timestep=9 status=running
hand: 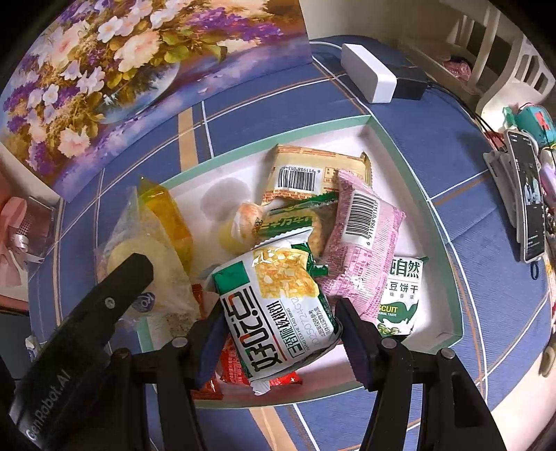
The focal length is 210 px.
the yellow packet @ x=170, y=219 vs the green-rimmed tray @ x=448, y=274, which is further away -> The yellow packet
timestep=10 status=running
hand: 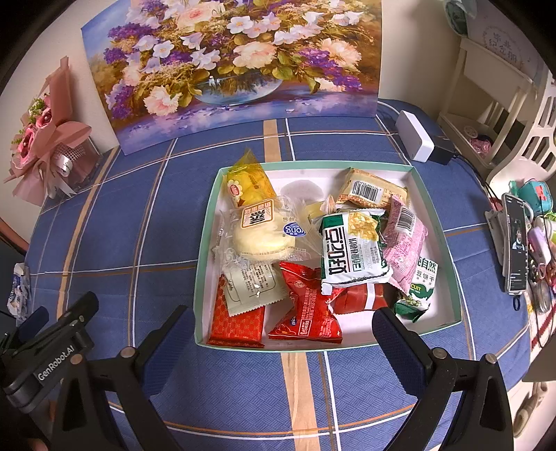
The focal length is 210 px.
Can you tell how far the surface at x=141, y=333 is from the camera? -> 8.4 inches
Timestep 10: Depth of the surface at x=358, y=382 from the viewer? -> 7.0 inches
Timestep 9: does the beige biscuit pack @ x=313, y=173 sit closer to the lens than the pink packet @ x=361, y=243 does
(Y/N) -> N
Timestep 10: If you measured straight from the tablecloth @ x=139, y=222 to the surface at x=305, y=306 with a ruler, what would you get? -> 11.5 inches
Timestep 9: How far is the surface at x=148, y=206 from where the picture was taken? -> 7.1 inches
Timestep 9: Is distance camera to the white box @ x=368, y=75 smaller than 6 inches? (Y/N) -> N
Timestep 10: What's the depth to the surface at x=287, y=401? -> 7.0 inches
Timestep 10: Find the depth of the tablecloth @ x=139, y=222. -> 11.5 inches
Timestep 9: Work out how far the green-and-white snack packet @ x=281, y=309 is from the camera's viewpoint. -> 3.7 inches
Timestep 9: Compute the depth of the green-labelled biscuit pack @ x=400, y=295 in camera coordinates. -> 5.5 inches
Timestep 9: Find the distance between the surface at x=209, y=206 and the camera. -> 8.5 inches
